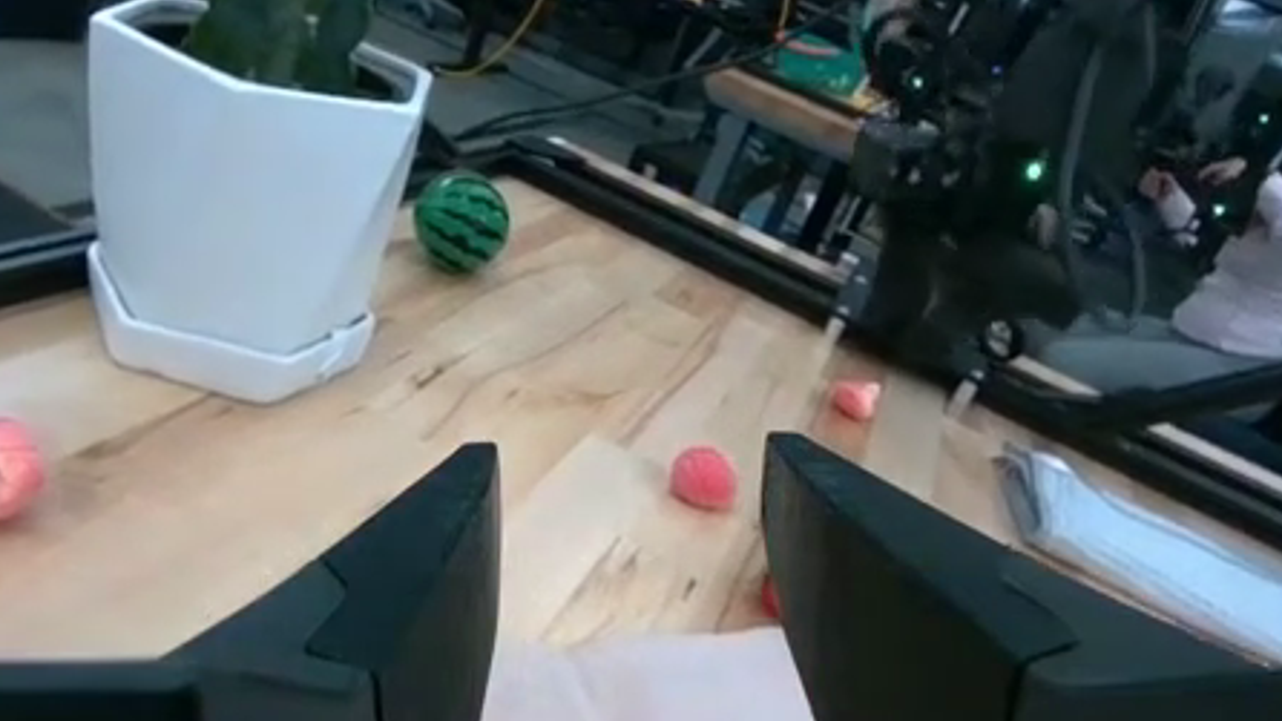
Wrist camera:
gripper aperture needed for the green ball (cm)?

Looks like 6 centimeters.

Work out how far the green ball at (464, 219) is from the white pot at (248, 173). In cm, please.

It's about 23 centimeters.

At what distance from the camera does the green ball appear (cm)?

About 58 centimeters from the camera.

